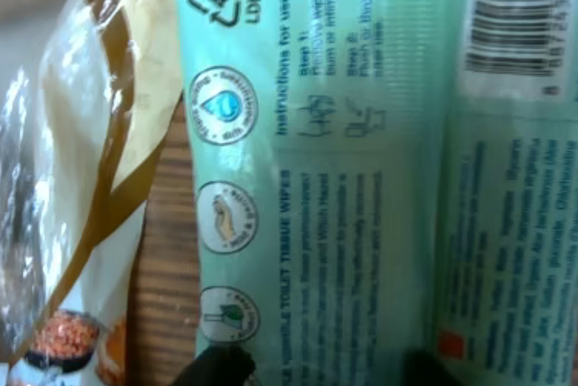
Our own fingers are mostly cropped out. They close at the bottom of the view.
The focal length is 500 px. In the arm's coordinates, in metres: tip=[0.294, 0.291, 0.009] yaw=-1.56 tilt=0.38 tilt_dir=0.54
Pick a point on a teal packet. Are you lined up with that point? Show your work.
Teal packet: at (318, 40)
Where the gripper would land: (322, 374)
Offset right in the image ≈ 0.001 m
Offset up in the image ≈ 0.060 m
Image right, in the arm's axes = (cos(yaw), sin(yaw)) = (cos(-1.56), sin(-1.56)) = (0.011, -1.000)
Image up, in the arm's axes = (-sin(yaw), cos(yaw)) = (1.000, 0.011)
Move = offset right · image right + offset up · image up = 0.001 · (0.011, -1.000) + 0.060 · (1.000, 0.011) = (0.060, 0.000) m
Goal = tip + move = (0.294, 0.291) + (0.060, 0.000) = (0.354, 0.291) m
Length of the move = √(0.060² + 0.000²) = 0.060 m
Lined up (within 0.02 m)? 0.060 ≥ 0.02, so no
